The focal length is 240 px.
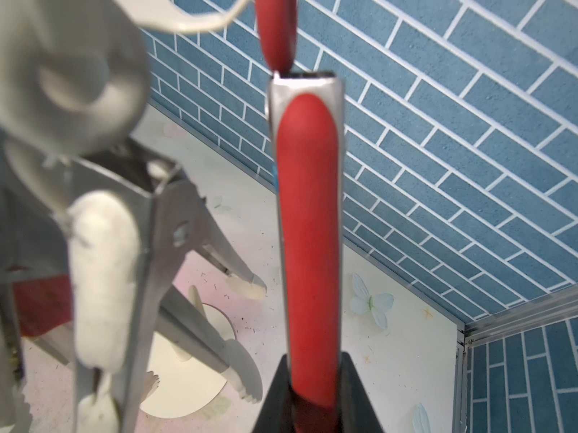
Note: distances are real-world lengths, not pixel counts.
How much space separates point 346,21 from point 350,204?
12.17 inches

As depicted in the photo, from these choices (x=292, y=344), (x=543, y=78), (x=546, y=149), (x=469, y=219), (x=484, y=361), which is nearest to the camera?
(x=292, y=344)

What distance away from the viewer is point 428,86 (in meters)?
0.351

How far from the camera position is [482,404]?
457mm

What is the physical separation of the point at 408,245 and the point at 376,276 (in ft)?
0.332

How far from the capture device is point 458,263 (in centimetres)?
45.7

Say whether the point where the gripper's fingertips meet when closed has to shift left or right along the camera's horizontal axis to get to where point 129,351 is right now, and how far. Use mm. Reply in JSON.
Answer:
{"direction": "left", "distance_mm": 51}

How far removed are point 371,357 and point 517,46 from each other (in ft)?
1.603

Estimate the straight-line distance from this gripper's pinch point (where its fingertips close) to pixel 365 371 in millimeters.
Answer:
414

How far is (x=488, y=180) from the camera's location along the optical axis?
1.186ft

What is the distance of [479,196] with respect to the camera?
1.242 ft

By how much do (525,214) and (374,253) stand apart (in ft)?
0.943

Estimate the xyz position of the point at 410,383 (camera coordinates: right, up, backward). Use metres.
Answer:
(0.232, -0.296, -0.435)

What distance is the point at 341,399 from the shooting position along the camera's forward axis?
0.066 m

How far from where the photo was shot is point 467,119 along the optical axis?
34.1 centimetres

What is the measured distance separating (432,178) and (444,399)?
395mm

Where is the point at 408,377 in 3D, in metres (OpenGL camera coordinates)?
(0.230, -0.289, -0.440)

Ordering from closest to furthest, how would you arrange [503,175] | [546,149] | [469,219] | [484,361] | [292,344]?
[292,344] < [546,149] < [503,175] < [469,219] < [484,361]

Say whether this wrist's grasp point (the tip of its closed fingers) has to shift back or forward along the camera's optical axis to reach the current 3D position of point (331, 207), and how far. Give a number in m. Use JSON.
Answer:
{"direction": "back", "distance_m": 0.038}

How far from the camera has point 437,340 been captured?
0.503 m

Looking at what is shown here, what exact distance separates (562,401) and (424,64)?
1.795 ft

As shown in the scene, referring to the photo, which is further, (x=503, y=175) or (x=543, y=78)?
(x=503, y=175)

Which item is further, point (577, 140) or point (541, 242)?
point (541, 242)

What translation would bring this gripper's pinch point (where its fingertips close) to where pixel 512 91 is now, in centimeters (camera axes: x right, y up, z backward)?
(28.4, 20.6, -20.7)

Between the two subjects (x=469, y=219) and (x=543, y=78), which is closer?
(x=543, y=78)

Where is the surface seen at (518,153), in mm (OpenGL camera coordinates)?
(330, 84, -325)

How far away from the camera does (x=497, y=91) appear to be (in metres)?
0.309
